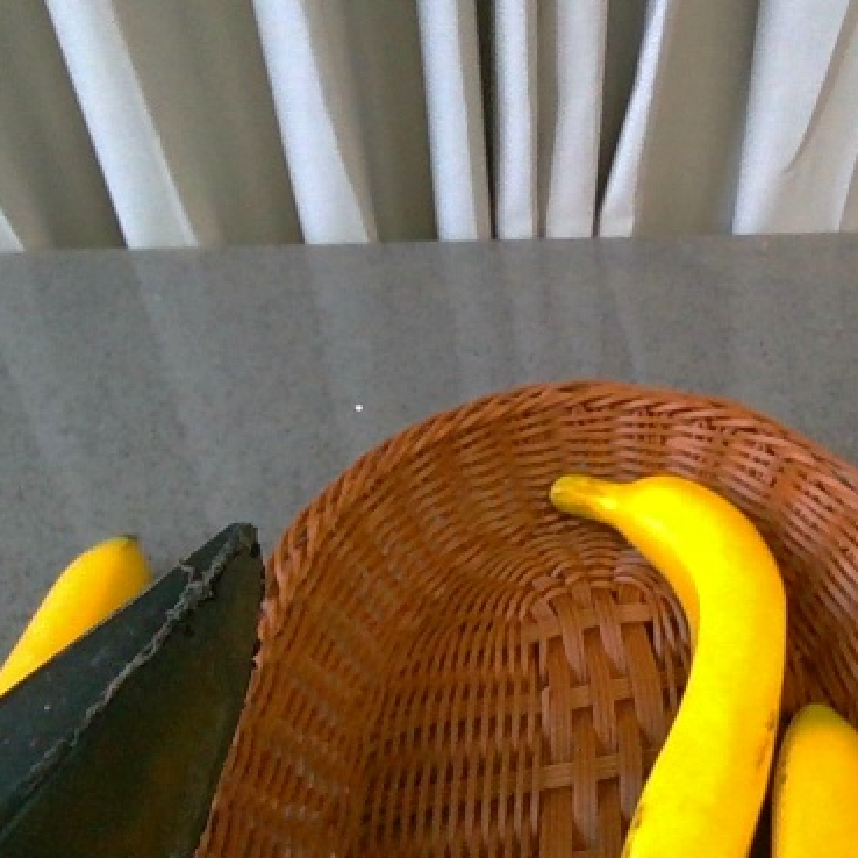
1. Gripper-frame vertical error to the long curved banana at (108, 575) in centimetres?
Target offset 18.8cm down.
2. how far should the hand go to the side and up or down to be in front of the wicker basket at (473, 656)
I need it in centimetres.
Translate 4.5cm left and 20.5cm down.
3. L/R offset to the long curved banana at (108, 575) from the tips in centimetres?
Just about 19.0cm left.
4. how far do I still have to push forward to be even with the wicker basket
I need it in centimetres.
About 16.7cm along the axis.
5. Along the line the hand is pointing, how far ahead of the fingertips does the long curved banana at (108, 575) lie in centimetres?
19.1cm from the fingertips.
